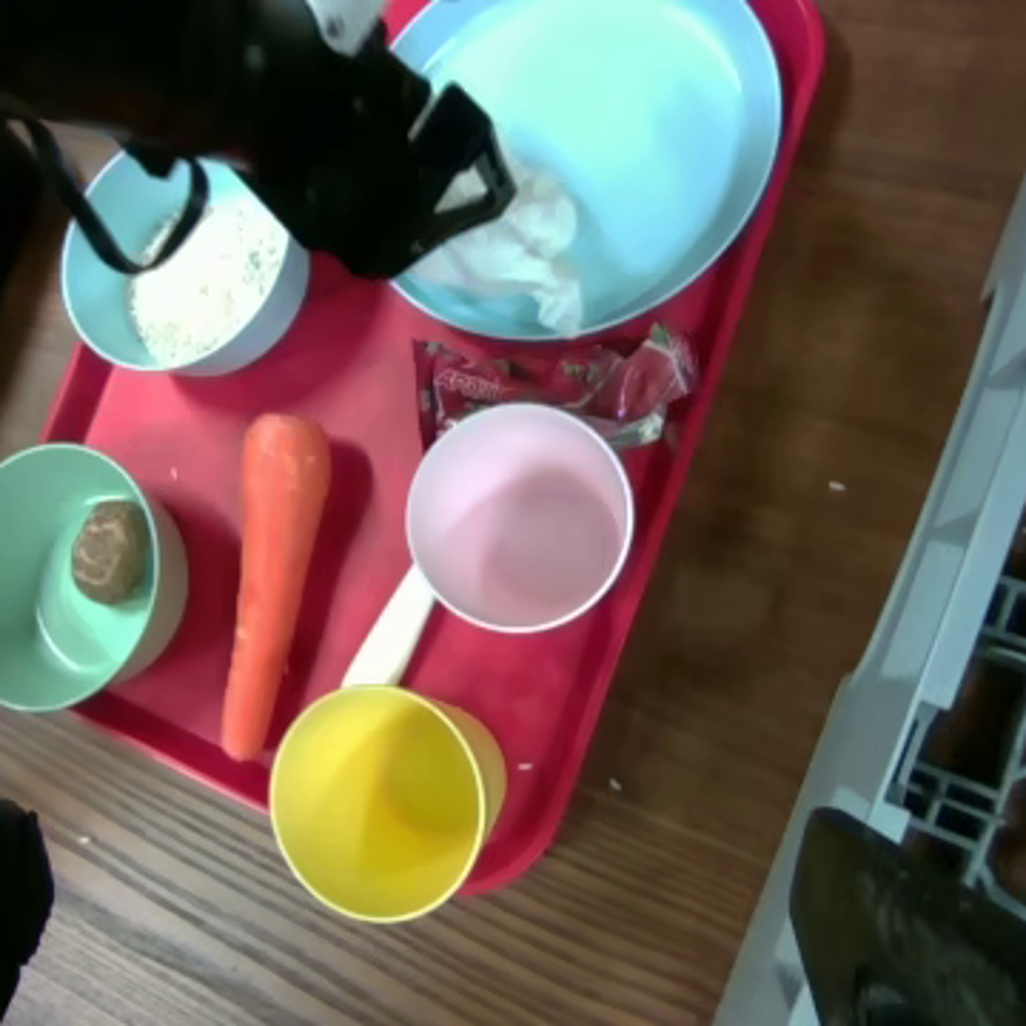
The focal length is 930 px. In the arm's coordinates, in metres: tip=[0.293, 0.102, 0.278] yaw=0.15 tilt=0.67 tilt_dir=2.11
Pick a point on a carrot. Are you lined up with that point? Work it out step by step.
Carrot: at (283, 446)
Going straight down, the gripper lands at: (616, 727)
Error right in the image: about -0.130 m
Error up in the image: about 0.114 m
Image right, in the arm's axes = (cos(yaw), sin(yaw)) = (cos(0.15), sin(0.15)) = (0.989, 0.149)
Image up, in the arm's axes = (-sin(yaw), cos(yaw)) = (-0.149, 0.989)
Move = error right * image right + error up * image up = -0.130 * (0.989, 0.149) + 0.114 * (-0.149, 0.989) = (-0.146, 0.093) m
Target = tip + move = (0.293, 0.102) + (-0.146, 0.093) = (0.147, 0.195) m
Length of the move = sqrt((-0.146)^2 + 0.093^2) = 0.173 m
Lined up (within 0.02 m)? 0.173 >= 0.02, so no
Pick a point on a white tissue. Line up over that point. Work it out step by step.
White tissue: at (505, 257)
Going straight down, the gripper lands at: (616, 727)
Error right in the image: about -0.038 m
Error up in the image: about 0.192 m
Image right, in the arm's axes = (cos(yaw), sin(yaw)) = (cos(0.15), sin(0.15)) = (0.989, 0.149)
Image up, in the arm's axes = (-sin(yaw), cos(yaw)) = (-0.149, 0.989)
Move = error right * image right + error up * image up = -0.038 * (0.989, 0.149) + 0.192 * (-0.149, 0.989) = (-0.066, 0.184) m
Target = tip + move = (0.293, 0.102) + (-0.066, 0.184) = (0.227, 0.286) m
Length of the move = sqrt((-0.066)^2 + 0.184^2) = 0.195 m
Lined up to begin with (within 0.02 m)? 0.195 >= 0.02, so no
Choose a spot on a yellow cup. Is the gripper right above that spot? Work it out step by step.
Yellow cup: at (391, 773)
Going straight down, the gripper lands at: (616, 727)
Error right in the image: about -0.089 m
Error up in the image: about -0.020 m
Image right, in the arm's axes = (cos(yaw), sin(yaw)) = (cos(0.15), sin(0.15)) = (0.989, 0.149)
Image up, in the arm's axes = (-sin(yaw), cos(yaw)) = (-0.149, 0.989)
Move = error right * image right + error up * image up = -0.089 * (0.989, 0.149) + (-0.020) * (-0.149, 0.989) = (-0.085, -0.033) m
Target = tip + move = (0.293, 0.102) + (-0.085, -0.033) = (0.208, 0.069) m
Length of the move = sqrt((-0.085)^2 + (-0.033)^2) = 0.091 m
Lined up (within 0.02 m)? 0.091 >= 0.02, so no
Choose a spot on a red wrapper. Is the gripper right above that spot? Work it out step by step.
Red wrapper: at (605, 386)
Going straight down, the gripper lands at: (616, 727)
Error right in the image: about 0.003 m
Error up in the image: about 0.128 m
Image right, in the arm's axes = (cos(yaw), sin(yaw)) = (cos(0.15), sin(0.15)) = (0.989, 0.149)
Image up, in the arm's axes = (-sin(yaw), cos(yaw)) = (-0.149, 0.989)
Move = error right * image right + error up * image up = 0.003 * (0.989, 0.149) + 0.128 * (-0.149, 0.989) = (-0.016, 0.127) m
Target = tip + move = (0.293, 0.102) + (-0.016, 0.127) = (0.277, 0.229) m
Length of the move = sqrt((-0.016)^2 + 0.127^2) = 0.128 m
Lined up (within 0.02 m)? 0.128 >= 0.02, so no
